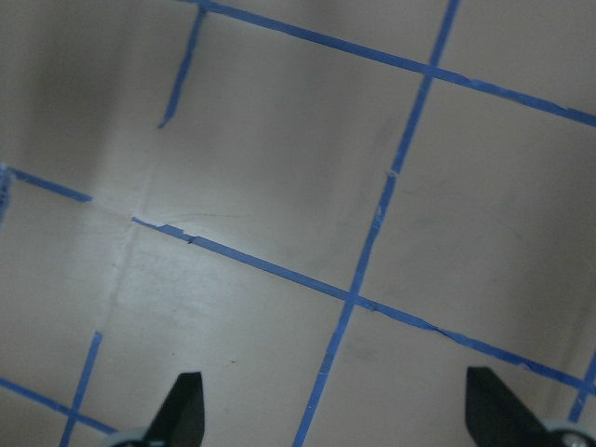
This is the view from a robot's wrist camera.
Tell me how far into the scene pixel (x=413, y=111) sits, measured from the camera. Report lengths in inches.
~16.8 in
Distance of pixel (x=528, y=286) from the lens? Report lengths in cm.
~41.7 cm
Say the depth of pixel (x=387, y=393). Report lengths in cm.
~43.9 cm
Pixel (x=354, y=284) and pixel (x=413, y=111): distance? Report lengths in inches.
~7.2 in
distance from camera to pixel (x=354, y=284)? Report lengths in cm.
~44.1 cm
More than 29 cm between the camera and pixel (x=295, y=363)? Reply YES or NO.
YES
